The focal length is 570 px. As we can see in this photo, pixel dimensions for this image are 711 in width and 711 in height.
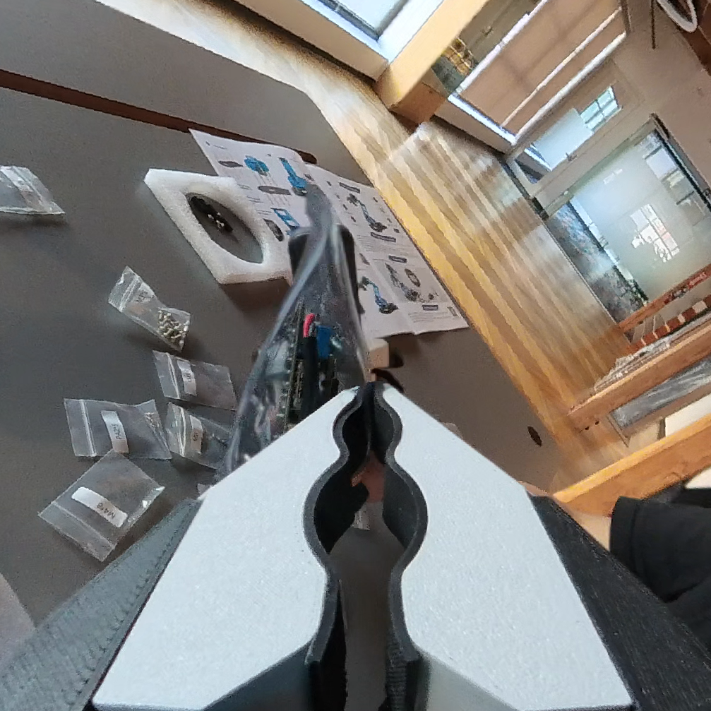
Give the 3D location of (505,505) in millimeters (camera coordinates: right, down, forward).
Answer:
(25, 26, 90)

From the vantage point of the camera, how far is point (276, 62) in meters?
4.784

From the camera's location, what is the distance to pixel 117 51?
2.172 feet

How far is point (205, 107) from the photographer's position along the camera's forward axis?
28.76 inches

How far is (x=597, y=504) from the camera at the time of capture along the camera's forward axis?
266.5 centimetres

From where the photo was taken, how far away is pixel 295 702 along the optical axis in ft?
0.214

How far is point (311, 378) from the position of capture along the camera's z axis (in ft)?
0.473

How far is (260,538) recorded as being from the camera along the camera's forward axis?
8.5 cm

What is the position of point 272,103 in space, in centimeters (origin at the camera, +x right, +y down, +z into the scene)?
(-11.6, -35.1, 90.6)

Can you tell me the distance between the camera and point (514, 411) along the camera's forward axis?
88.9 cm

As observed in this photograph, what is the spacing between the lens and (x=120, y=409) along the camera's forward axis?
0.366m

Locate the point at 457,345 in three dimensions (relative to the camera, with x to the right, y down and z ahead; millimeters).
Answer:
(164, -3, 897)
